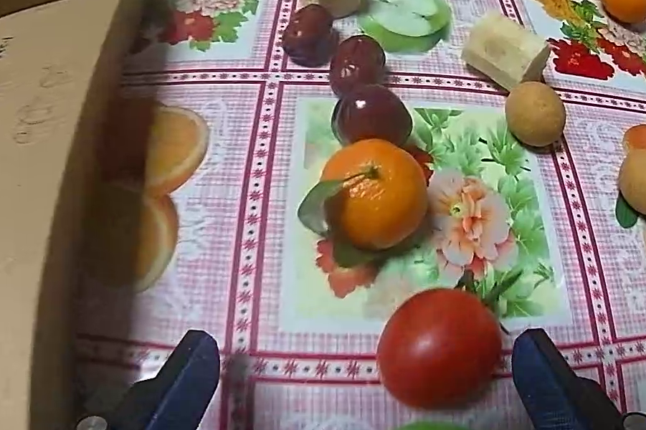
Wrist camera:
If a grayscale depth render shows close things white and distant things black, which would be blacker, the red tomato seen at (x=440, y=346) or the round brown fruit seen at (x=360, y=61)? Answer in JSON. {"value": "the round brown fruit"}
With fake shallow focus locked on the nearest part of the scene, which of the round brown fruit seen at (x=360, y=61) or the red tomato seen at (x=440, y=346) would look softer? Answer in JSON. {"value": "the round brown fruit"}
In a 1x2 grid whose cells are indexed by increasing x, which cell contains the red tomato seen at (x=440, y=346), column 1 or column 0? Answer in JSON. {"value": "column 1"}
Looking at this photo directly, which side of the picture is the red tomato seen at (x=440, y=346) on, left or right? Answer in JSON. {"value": "right"}
